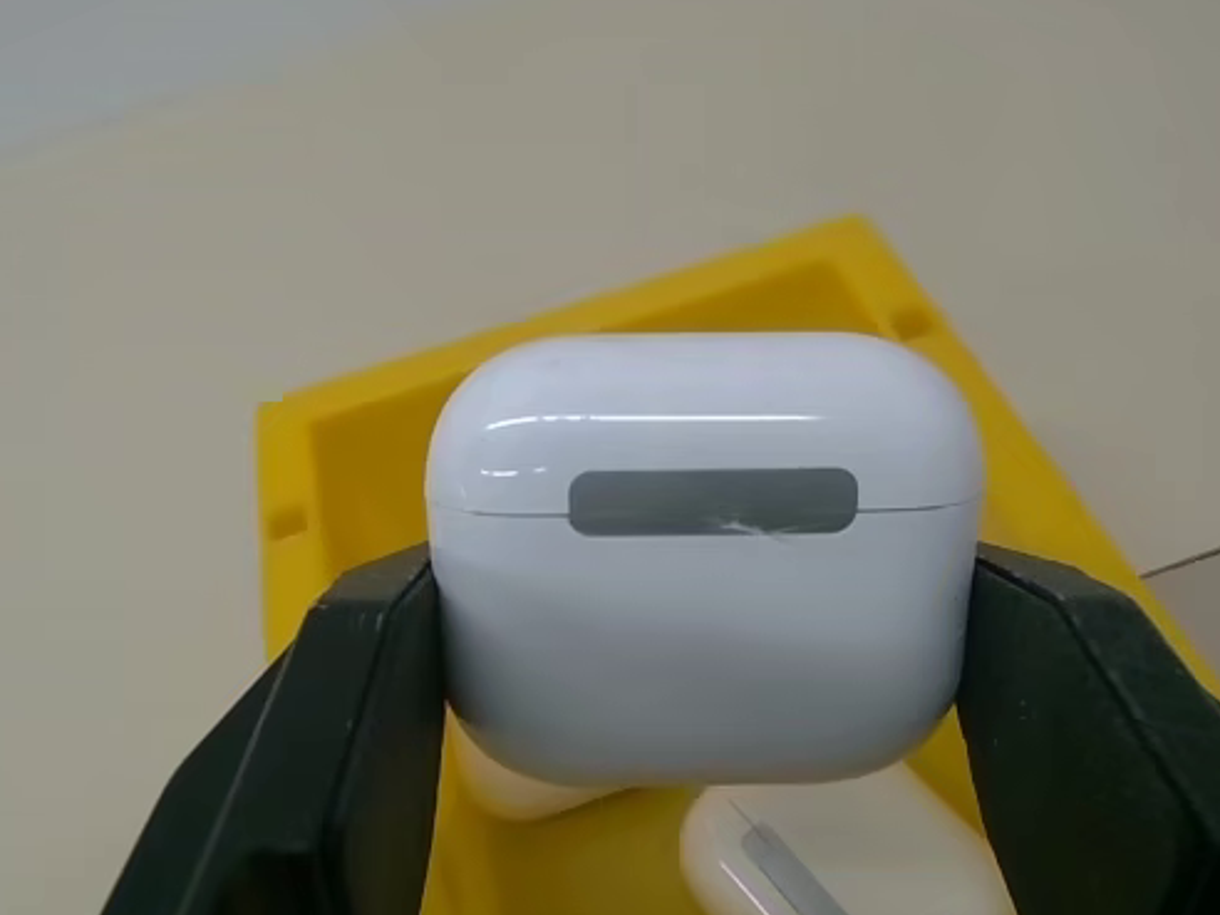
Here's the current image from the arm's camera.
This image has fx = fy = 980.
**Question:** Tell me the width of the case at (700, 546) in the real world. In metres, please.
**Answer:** The case at (700, 546) measures 0.05 metres across.

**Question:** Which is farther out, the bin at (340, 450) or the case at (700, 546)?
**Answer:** Depth comparison of the bin at (340, 450) and the case at (700, 546): the farther is the bin.

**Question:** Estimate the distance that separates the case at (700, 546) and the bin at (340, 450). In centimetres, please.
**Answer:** The vector from the case at (700, 546) to the bin at (340, 450) has a length of 12 centimetres.

